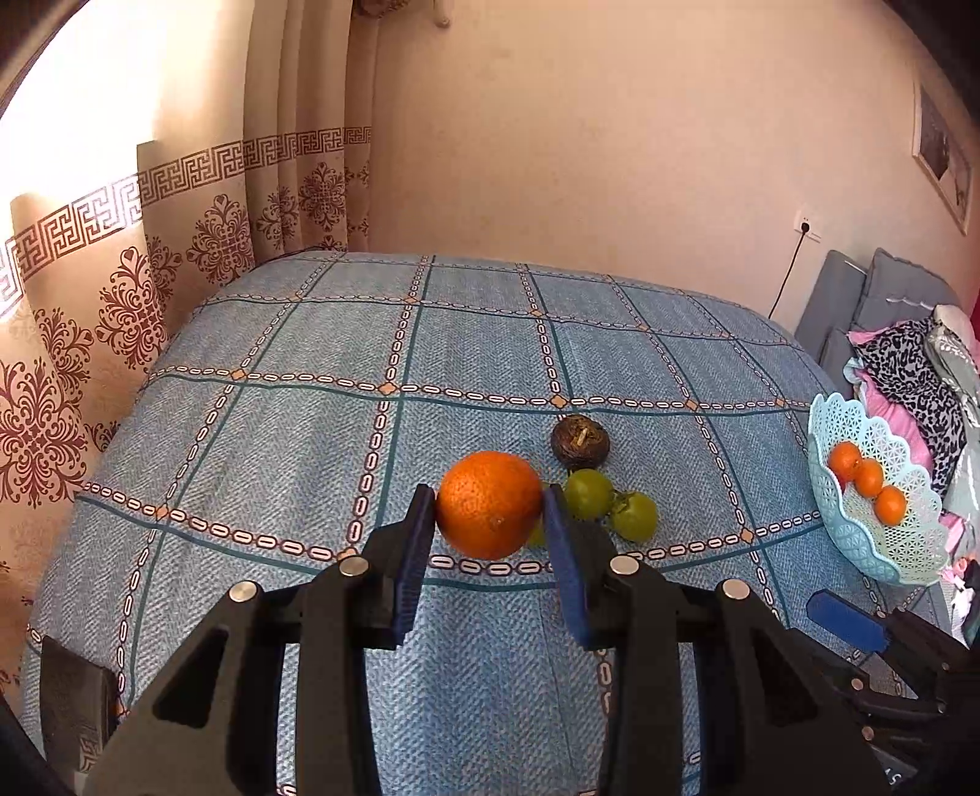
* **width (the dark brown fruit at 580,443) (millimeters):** 37
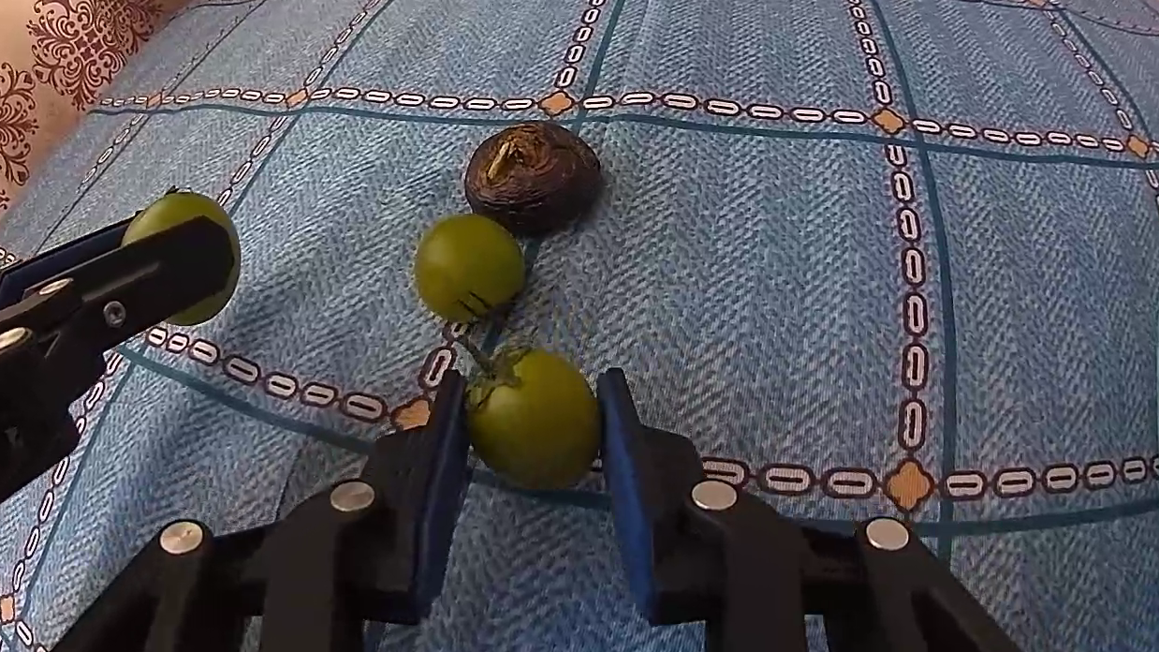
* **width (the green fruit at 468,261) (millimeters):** 29
